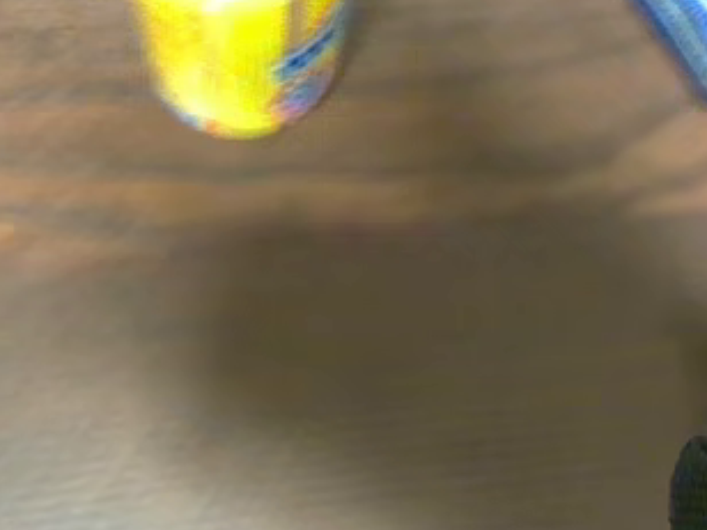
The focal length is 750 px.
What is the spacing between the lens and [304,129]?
0.231m

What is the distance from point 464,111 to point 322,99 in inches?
1.79

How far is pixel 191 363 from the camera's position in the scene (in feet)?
0.681

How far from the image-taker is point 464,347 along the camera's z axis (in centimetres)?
21.7

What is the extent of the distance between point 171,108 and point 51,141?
0.038 m

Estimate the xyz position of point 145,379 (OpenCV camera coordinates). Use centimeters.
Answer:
(-5.8, 3.2, 20.5)

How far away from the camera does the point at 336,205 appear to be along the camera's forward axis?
22.5 cm

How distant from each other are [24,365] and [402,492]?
0.359ft

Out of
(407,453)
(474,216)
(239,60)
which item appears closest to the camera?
(239,60)

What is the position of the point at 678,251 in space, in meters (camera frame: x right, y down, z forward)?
(0.098, -0.004, 0.233)

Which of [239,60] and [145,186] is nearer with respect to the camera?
[239,60]

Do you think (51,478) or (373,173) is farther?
(373,173)

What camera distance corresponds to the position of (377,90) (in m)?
0.237

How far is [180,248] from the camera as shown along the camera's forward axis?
0.216 metres

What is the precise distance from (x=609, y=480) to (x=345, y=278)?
3.58 inches

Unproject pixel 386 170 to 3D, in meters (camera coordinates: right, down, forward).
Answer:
(0.010, -0.029, 0.230)

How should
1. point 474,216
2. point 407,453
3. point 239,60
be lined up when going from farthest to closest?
point 474,216, point 407,453, point 239,60

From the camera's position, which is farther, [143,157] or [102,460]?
[143,157]

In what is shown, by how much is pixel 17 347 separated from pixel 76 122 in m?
0.070

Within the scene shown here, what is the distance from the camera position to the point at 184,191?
0.221 meters

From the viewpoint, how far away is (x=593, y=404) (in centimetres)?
21.7

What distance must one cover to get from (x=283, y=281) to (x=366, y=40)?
0.086m

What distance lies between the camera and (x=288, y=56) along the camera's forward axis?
184 millimetres
